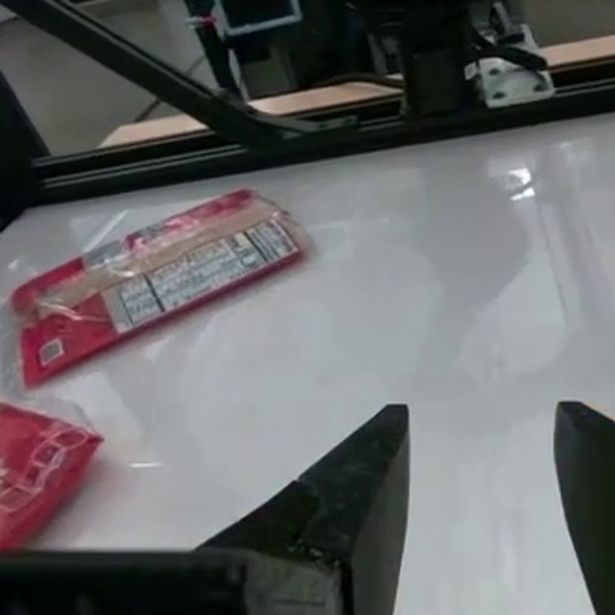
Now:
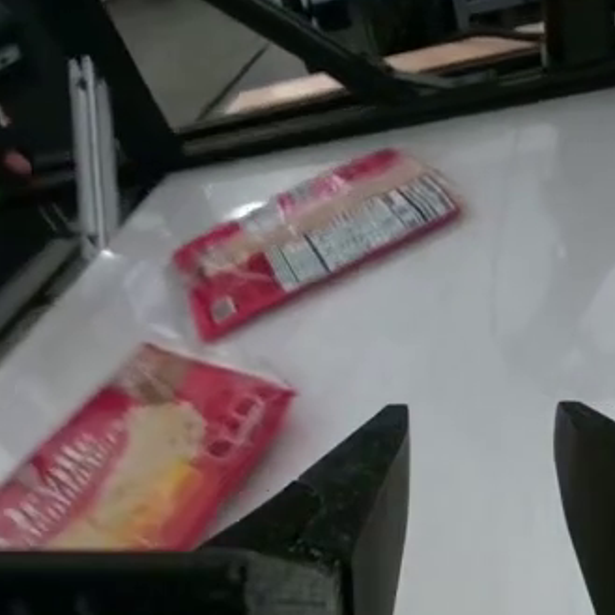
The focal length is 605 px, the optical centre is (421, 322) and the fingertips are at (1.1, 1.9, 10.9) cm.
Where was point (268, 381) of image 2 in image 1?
[76, 427]
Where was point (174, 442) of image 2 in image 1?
out of view
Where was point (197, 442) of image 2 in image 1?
out of view
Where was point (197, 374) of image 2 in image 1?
[5, 421]
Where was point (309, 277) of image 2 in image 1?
[144, 319]
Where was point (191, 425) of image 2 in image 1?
out of view
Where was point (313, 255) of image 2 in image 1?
[150, 296]
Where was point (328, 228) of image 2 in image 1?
[169, 270]
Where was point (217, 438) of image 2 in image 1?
[12, 487]
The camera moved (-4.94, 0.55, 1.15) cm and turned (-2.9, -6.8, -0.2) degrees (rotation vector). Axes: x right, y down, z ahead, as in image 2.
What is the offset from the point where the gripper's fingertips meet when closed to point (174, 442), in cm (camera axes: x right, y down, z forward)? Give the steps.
Match in image 1: out of view, so can't triangulate
Depth by eye: about 24.6 cm
Right of the camera = (x - centre x) * depth / focal length = (174 - 421) * 24.6 / 605 = -10.0 cm
Down from the camera = (y - centre y) * depth / focal length = (442 - 322) * 24.6 / 605 = 4.9 cm
From the fingertips = (right, down, depth) - fingertips = (-10.0, 4.9, 24.6) - (1.1, 1.9, 10.9) = (-11.1, 3.0, 13.7) cm
Between the fingers? no
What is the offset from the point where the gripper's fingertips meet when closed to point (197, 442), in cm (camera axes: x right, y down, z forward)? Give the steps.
Match in image 1: out of view, so can't triangulate
Depth by eye: about 24.3 cm
Right of the camera = (x - centre x) * depth / focal length = (197 - 421) * 24.3 / 605 = -9.0 cm
Down from the camera = (y - centre y) * depth / focal length = (442 - 322) * 24.3 / 605 = 4.8 cm
From the fingertips = (right, down, depth) - fingertips = (-9.0, 4.8, 24.3) - (1.1, 1.9, 10.9) = (-10.1, 2.9, 13.4) cm
Between the fingers? no
